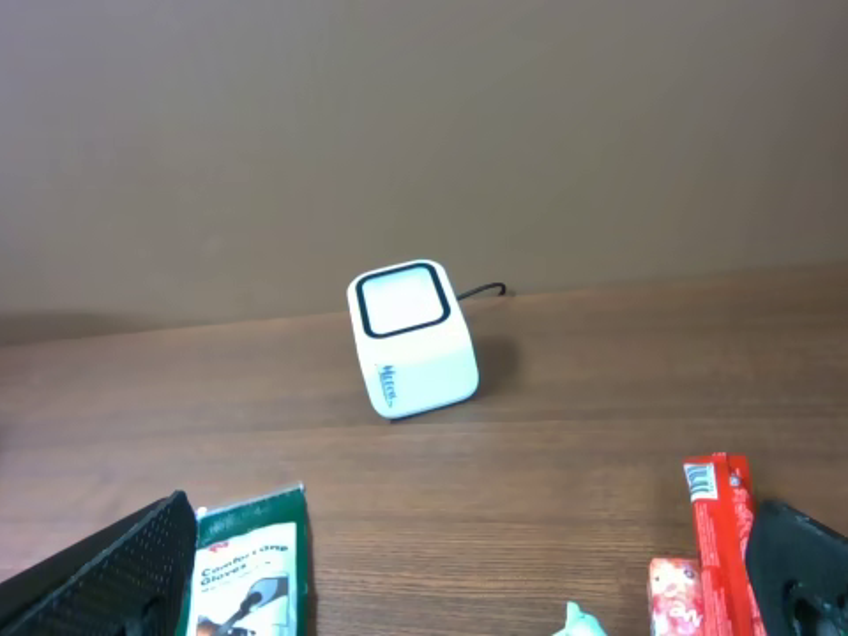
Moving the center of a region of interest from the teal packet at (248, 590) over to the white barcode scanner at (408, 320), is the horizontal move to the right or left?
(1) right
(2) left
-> 1
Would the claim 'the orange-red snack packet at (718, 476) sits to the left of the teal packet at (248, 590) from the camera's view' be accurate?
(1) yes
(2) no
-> 2
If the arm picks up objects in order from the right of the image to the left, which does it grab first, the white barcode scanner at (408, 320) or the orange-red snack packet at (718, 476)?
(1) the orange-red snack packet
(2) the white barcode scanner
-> 1
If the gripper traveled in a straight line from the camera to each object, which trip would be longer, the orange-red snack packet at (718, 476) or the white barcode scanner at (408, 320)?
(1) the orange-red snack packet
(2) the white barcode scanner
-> 2
